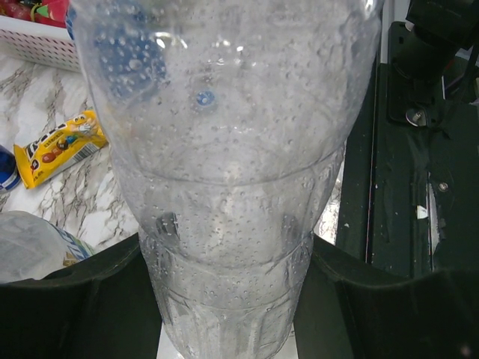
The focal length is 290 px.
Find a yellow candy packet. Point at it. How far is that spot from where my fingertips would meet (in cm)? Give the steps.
Where the fingertips would meet: pixel (228, 220), depth ≈ 14.9 cm
Yellow candy packet: pixel (56, 149), depth ≈ 33.5 cm
Forward = object depth − fingertip depth = 33.5 − 14.9 = 18.6 cm
Right of the fingertips ≈ -20.7 cm
Down from the fingertips ≈ -5.7 cm
Straight-line distance = √(forward² + right² + down²) = √(18.6² + (-20.7)² + (-5.7)²) = 28.4 cm
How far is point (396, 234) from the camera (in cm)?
31.7
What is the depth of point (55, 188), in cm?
34.3
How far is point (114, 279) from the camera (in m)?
0.076
